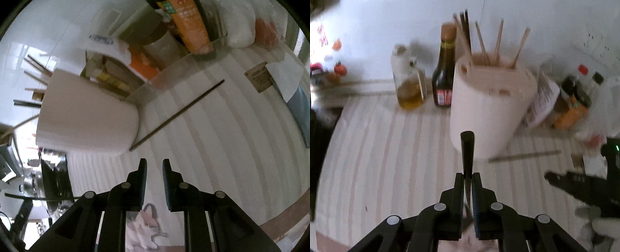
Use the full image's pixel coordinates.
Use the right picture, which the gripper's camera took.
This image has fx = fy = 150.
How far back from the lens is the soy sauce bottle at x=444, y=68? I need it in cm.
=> 31.4 cm
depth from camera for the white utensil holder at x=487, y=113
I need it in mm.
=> 217 mm
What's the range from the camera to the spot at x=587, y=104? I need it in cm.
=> 28.9 cm
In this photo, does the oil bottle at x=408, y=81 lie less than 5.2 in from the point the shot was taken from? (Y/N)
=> N
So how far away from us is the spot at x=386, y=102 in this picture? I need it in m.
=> 0.400 m
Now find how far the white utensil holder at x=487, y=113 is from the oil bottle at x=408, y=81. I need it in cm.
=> 21.5 cm
